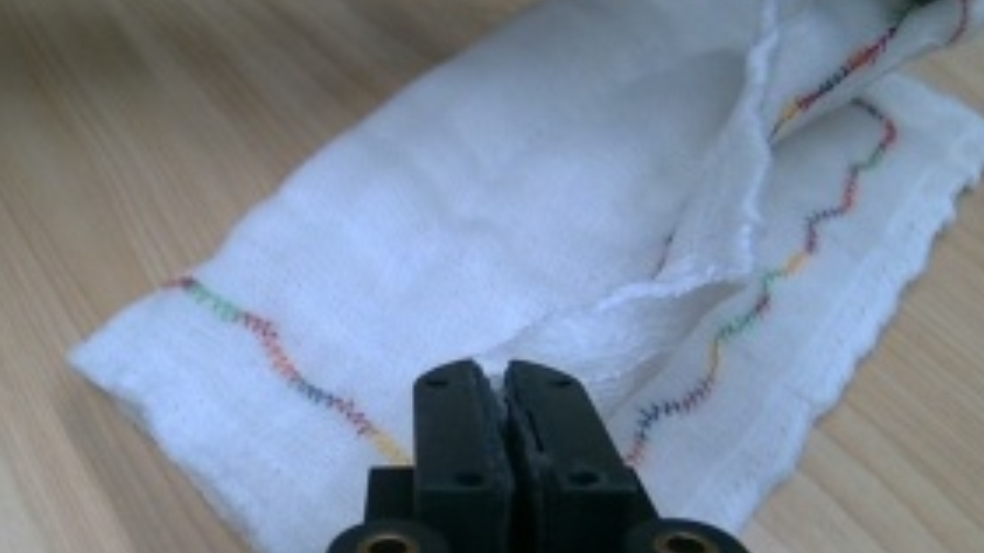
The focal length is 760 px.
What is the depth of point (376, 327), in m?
0.188
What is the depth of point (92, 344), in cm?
17.9
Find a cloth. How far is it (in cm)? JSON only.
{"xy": [639, 204], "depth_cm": 21.1}
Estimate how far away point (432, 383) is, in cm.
10.8
